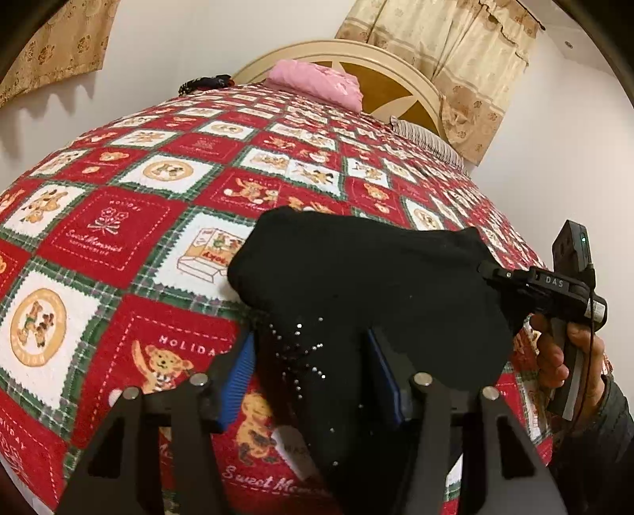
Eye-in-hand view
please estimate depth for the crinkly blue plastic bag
Not found.
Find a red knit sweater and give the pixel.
Not in frame.
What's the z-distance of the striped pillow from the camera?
128.8 cm.
